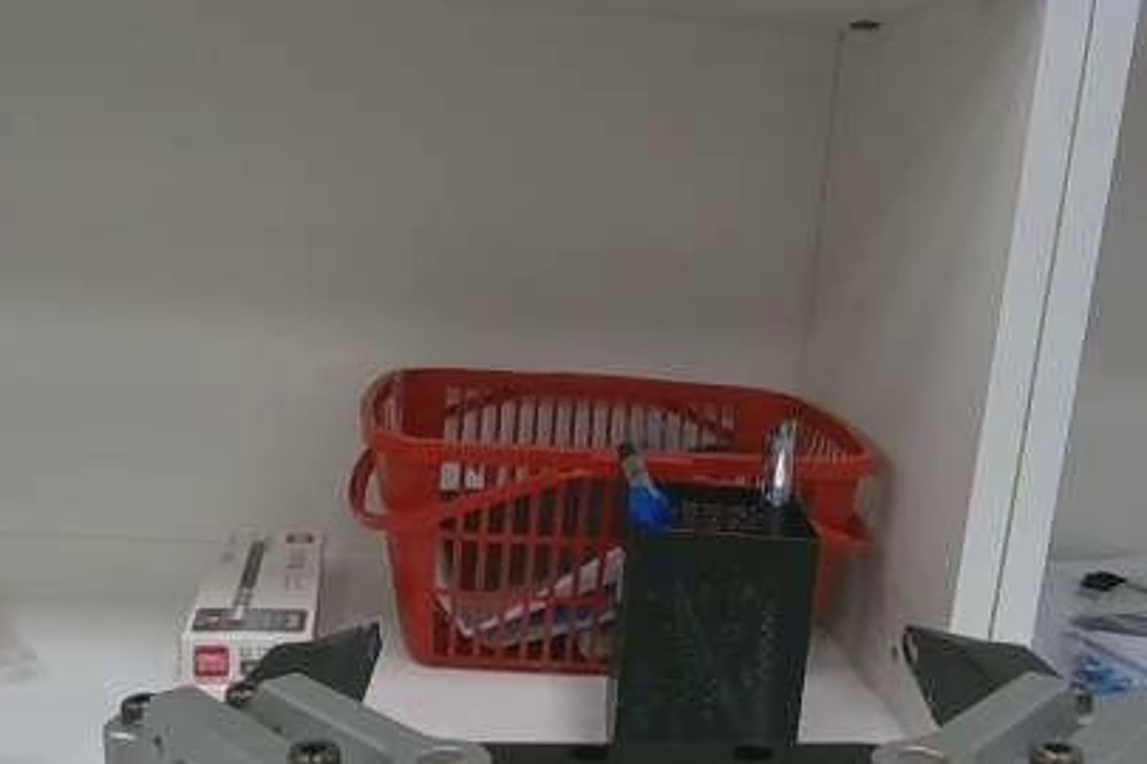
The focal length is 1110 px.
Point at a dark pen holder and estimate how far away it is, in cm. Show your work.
Location: (712, 623)
Endpoints: (622, 609), (808, 627)
Apparent size = √((808 - 622)² + (627 - 609)²) = 187 px
Actual size ≈ 7.1 cm
Depth = focal length × actual size / apparent size = 1110 × 7.1 / 187 = 42.1 cm
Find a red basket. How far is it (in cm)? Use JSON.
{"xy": [494, 462], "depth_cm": 48.5}
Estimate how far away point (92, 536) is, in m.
0.657
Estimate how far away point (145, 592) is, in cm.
58.6
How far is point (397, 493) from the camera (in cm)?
50.1
